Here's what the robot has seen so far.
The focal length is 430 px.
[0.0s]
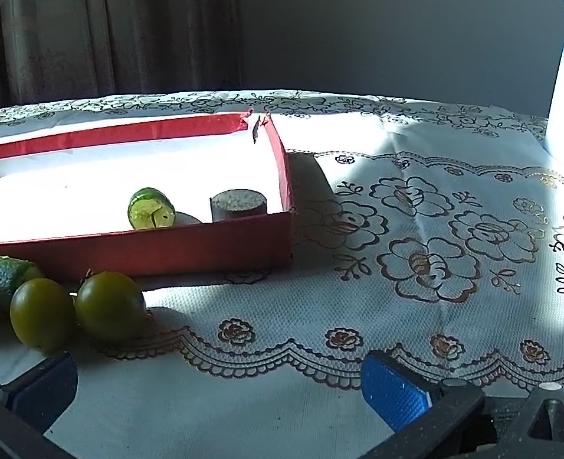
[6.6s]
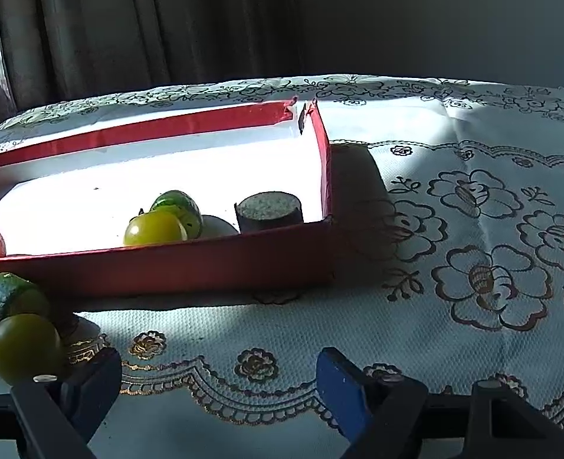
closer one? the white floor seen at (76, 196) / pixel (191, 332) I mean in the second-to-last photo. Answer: pixel (191, 332)
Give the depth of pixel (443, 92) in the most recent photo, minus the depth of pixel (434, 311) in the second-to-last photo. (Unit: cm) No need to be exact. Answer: 26 cm
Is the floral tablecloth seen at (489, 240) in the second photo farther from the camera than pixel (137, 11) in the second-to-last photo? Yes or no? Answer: no
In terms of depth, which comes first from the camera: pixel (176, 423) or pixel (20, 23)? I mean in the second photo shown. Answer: pixel (176, 423)
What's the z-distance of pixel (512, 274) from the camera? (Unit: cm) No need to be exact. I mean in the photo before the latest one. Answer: 25 cm
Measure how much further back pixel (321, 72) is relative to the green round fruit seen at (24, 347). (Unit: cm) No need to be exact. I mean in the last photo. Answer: 111 cm
